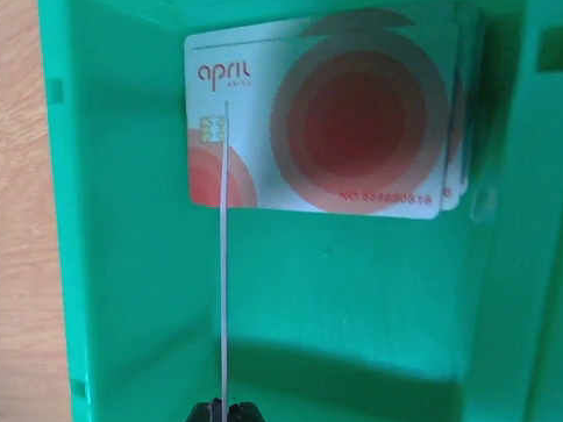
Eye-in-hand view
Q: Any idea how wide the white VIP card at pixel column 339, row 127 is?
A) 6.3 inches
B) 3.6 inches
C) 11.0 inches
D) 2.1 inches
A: D
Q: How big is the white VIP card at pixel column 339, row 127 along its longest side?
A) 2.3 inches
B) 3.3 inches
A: B
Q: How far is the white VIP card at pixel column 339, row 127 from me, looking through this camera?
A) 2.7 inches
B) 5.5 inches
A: B
